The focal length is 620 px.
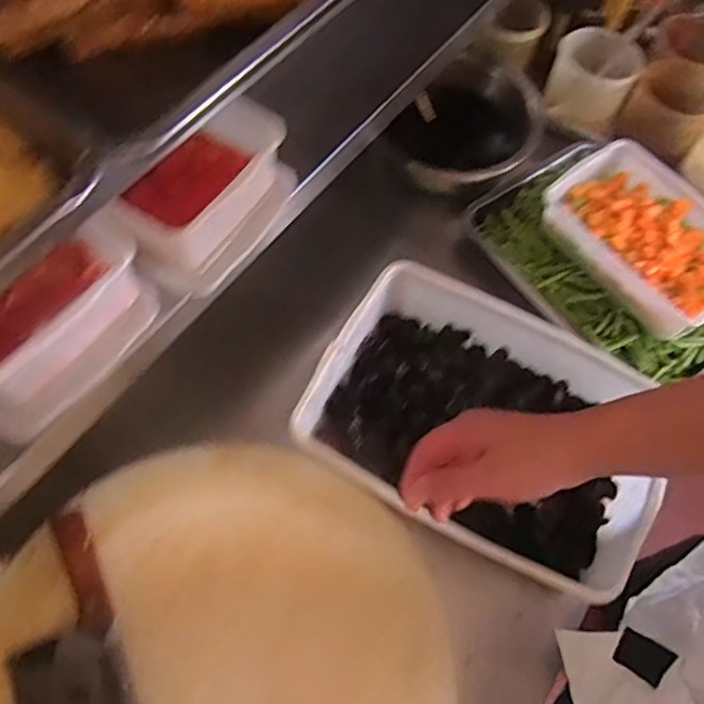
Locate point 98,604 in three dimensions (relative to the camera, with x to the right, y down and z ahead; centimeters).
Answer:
(-24.8, 24.7, 62.2)

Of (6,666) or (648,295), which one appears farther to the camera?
(648,295)

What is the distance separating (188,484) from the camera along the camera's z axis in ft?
2.197

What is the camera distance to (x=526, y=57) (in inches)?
38.99

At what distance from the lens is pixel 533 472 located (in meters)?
0.456

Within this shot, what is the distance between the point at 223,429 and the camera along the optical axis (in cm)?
90.7

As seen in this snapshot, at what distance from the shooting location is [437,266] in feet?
3.365

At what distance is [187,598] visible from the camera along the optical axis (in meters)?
0.636

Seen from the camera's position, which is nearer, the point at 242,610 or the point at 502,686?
the point at 242,610

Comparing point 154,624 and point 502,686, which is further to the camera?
point 502,686

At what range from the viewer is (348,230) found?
99.2cm

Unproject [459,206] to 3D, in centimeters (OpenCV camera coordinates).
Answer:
(17.2, -23.2, 97.4)

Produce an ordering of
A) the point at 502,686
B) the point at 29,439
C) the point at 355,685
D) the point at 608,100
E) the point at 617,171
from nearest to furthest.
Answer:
the point at 29,439 < the point at 355,685 < the point at 502,686 < the point at 617,171 < the point at 608,100

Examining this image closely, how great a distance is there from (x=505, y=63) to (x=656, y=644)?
84.2 centimetres

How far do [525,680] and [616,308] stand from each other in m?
0.476

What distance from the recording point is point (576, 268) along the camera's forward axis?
831 mm

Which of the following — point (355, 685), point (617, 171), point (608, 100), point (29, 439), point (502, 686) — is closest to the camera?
point (29, 439)

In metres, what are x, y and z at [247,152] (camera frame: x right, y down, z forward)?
(-0.109, -0.210, 0.653)

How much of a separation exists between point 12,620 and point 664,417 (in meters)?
0.608

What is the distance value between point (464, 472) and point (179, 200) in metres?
0.402

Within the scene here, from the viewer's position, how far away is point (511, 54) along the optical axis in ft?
3.192

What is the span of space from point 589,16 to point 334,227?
0.551m

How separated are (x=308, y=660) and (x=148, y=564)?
7.41 inches
